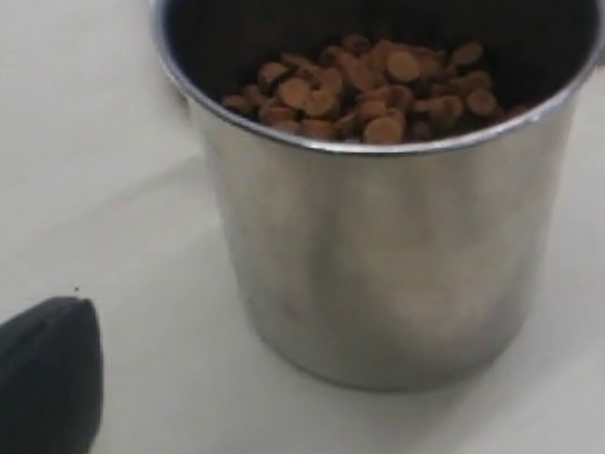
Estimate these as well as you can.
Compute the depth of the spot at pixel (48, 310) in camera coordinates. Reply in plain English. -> 113 millimeters, roughly.
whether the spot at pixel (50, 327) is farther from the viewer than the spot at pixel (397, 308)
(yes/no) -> No.
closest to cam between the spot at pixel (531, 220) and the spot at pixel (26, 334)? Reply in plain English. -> The spot at pixel (26, 334) is in front.
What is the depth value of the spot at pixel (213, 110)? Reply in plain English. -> The depth is 121 millimeters.
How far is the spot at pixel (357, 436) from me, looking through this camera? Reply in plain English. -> It's about 166 millimeters away.
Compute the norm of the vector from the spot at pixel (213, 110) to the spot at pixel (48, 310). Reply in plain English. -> Somewhere around 38 millimeters.
